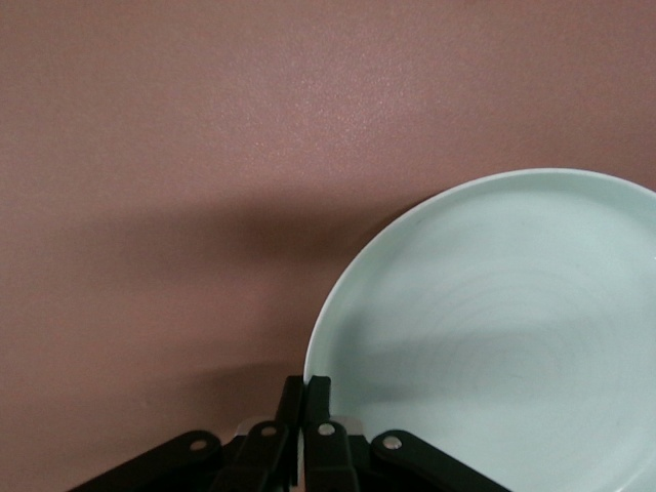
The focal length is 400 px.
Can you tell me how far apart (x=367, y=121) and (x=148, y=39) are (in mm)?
85

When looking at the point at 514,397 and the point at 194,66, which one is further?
the point at 514,397

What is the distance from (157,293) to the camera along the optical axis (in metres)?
0.16

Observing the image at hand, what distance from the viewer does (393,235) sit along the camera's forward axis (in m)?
0.15

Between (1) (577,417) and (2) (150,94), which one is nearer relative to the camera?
(2) (150,94)

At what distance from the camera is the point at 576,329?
0.17 meters

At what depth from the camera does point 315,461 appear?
0.316ft

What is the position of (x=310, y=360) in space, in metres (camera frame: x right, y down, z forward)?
(-0.008, 0.043, 0.154)

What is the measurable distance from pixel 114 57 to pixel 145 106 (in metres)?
0.02

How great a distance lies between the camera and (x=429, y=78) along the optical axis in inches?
5.78

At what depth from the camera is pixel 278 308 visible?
166 millimetres

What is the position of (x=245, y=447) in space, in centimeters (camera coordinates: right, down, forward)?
(-2.3, 5.4, 10.8)

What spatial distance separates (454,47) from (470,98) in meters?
0.02

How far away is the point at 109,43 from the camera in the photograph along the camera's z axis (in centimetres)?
14.2

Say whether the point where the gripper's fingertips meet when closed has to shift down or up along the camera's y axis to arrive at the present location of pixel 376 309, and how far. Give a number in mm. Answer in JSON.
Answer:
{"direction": "up", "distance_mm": 38}

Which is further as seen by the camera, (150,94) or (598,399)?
(598,399)

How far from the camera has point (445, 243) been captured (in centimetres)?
15.8

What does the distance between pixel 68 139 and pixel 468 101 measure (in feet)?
0.50

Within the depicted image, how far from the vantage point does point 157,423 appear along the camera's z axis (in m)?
0.18

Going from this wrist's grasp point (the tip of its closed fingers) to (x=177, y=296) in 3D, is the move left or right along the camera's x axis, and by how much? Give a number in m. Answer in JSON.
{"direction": "left", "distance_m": 0.053}

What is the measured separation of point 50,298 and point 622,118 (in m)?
0.24

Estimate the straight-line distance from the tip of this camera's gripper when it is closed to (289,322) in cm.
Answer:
3.3

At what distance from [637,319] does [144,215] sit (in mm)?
206

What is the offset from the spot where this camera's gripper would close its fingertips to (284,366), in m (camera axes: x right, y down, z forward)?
(-0.010, -0.012, 0.008)

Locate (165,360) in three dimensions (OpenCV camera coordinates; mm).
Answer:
(-71, 47, 169)
